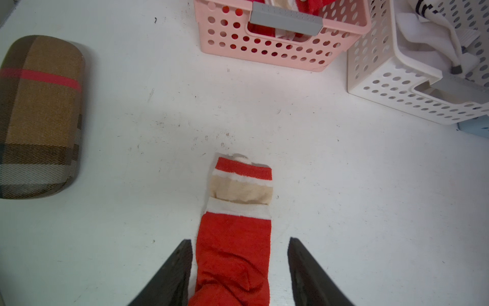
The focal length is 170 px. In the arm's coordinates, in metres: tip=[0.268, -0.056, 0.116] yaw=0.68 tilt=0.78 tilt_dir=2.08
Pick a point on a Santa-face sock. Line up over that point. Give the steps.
Santa-face sock: at (233, 228)
Going straight down, the gripper lands at: (226, 227)
Error right in the picture ≈ 0.009 m
Error up in the picture ≈ -0.001 m
Picture right, in the arm's axes = (cos(yaw), sin(yaw)) = (cos(0.68), sin(0.68)) = (0.778, 0.629)
Picture up, in the arm's axes = (-sin(yaw), cos(yaw)) = (-0.629, 0.778)
Move = error right × picture right + error up × picture up = 0.009 × (0.778, 0.629) + (-0.001) × (-0.629, 0.778) = (0.008, 0.005) m
Target = tip + move = (0.268, -0.056) + (0.008, 0.005) = (0.276, -0.051) m
Length of the move = √(0.008² + 0.005²) = 0.009 m
Lined up before the move (within 0.02 m)? 0.009 < 0.02, so yes
